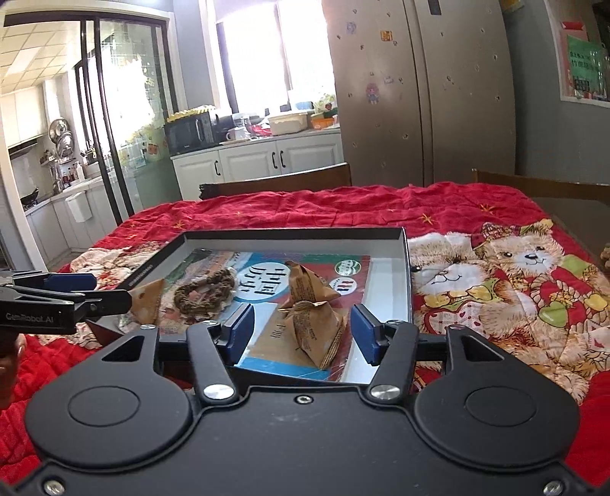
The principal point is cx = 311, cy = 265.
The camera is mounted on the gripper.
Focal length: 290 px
<question>Report x, y, z in millimeters for the brown bead wreath, relative to the camera, with axes x right, y forward, z up.</question>
<answer>(-91, 304, -46)</answer>
